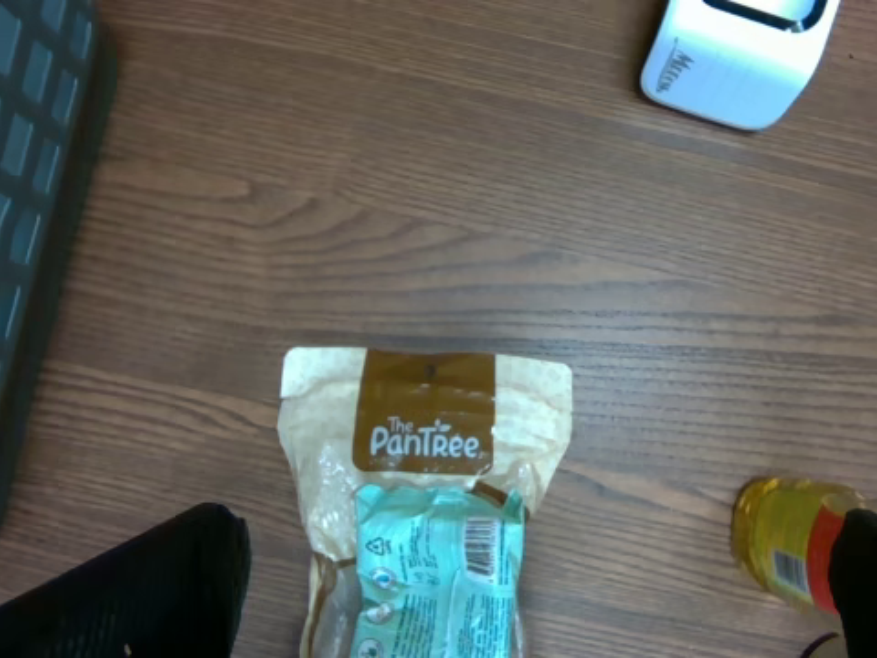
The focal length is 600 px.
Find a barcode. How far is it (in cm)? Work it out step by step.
Location: (483, 529)
Edge pixels: (482, 518), (482, 578)
Apparent span = 578 - 518 = 60 px
True span ≈ 2.7 cm
Depth = focal length · true span / apparent span = 600 · 2.7 / 60 = 27.0 cm
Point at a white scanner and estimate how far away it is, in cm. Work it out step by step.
Location: (735, 53)
Edge pixels: (645, 64), (815, 64)
Apparent span = 815 - 645 = 170 px
True span ≈ 9.2 cm
Depth = focal length · true span / apparent span = 600 · 9.2 / 170 = 32.5 cm
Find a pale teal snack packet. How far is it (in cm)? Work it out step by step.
Location: (439, 560)
Edge pixels: (356, 570), (518, 576)
Apparent span = √((518 - 356)² + (576 - 570)²) = 162 px
True span ≈ 7.5 cm
Depth = focal length · true span / apparent span = 600 · 7.5 / 162 = 27.8 cm
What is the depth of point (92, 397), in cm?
32.0
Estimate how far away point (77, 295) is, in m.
0.328
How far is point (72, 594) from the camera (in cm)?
6.4
